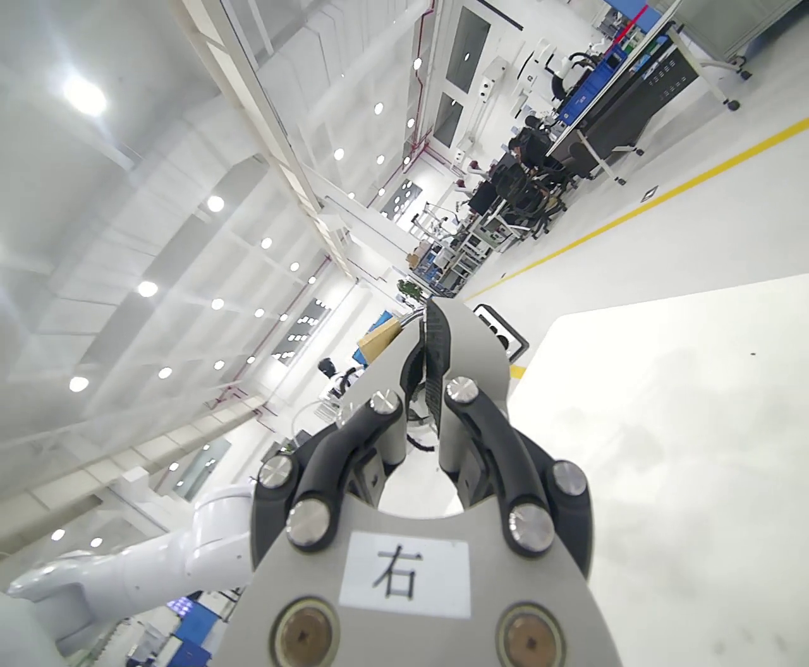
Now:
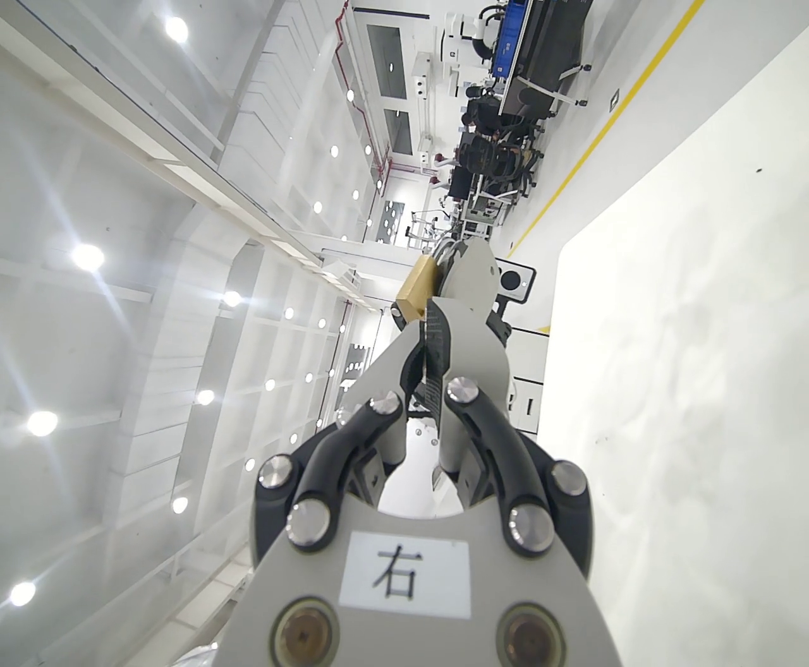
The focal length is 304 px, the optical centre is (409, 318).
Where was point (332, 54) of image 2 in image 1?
[418, 16]
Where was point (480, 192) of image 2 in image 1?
[497, 215]
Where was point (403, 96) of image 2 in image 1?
[465, 89]
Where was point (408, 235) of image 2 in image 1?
[414, 221]
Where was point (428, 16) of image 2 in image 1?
[522, 28]
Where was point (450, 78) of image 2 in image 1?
[518, 99]
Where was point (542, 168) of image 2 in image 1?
[560, 221]
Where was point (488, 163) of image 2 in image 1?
[515, 193]
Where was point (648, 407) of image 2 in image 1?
hidden
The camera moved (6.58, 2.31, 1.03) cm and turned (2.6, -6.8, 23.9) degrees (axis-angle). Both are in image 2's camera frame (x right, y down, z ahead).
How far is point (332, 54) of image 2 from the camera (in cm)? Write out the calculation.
Same point in image 1: (418, 16)
Lens distortion: too large to triangulate
Depth by eye: about 523.4 cm
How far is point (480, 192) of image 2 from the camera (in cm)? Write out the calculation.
Same point in image 1: (497, 215)
Lens distortion: small
Corrected for the turn = (497, 215) rotated by (-2.6, 6.8, -23.9) degrees = (486, 192)
Parallax in x = 486 - 480 = 6 px, too small to triangulate
Depth by eye: about 556.4 cm
